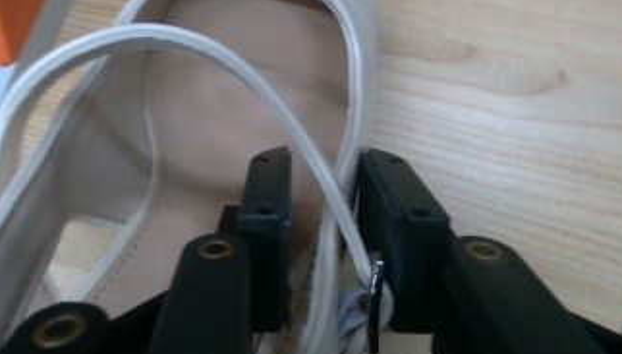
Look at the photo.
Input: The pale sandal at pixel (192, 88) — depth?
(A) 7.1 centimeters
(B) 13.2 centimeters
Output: (B) 13.2 centimeters
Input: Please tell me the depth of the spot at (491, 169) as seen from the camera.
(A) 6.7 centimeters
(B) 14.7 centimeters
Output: (B) 14.7 centimeters
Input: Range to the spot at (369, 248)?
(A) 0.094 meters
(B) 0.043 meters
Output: (A) 0.094 meters
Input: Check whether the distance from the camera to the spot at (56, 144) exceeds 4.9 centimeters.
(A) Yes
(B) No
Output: (A) Yes
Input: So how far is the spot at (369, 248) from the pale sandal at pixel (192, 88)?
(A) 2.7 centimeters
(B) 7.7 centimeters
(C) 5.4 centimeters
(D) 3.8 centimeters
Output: (B) 7.7 centimeters
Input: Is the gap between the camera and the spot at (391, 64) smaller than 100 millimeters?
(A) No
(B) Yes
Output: (A) No
